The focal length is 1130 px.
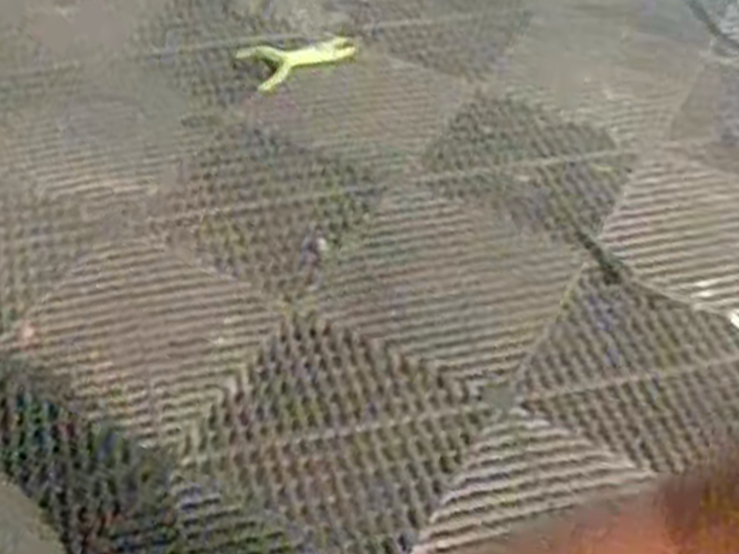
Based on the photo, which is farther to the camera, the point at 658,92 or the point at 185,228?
the point at 658,92

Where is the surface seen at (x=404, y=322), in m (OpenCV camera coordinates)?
(0.030, 0.039, 0.976)

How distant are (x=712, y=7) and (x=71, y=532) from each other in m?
0.86

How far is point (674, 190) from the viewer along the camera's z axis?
1.11 m

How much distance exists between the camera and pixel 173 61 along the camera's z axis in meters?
1.15

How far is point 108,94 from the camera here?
1.09 meters

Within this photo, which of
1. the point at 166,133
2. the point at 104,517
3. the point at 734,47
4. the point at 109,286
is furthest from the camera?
the point at 734,47

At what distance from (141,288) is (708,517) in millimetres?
696

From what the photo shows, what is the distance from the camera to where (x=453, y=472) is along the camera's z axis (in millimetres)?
886

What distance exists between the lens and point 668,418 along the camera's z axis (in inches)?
36.58

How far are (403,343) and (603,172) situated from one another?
30.5 centimetres

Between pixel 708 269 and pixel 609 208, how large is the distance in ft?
0.36

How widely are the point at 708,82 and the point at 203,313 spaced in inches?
23.13

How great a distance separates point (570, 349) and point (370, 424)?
0.19m

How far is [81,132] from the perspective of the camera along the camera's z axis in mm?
1071

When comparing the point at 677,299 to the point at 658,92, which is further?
the point at 658,92

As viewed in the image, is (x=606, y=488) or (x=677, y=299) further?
(x=677, y=299)

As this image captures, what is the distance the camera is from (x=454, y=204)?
3.548 feet

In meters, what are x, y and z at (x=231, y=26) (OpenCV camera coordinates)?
(-0.149, -0.273, 1.212)

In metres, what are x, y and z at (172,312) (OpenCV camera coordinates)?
(-0.169, 0.031, 0.961)

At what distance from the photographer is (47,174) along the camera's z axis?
104.8cm

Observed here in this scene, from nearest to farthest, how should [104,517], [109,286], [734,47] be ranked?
[104,517]
[109,286]
[734,47]

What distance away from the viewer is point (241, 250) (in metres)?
1.01
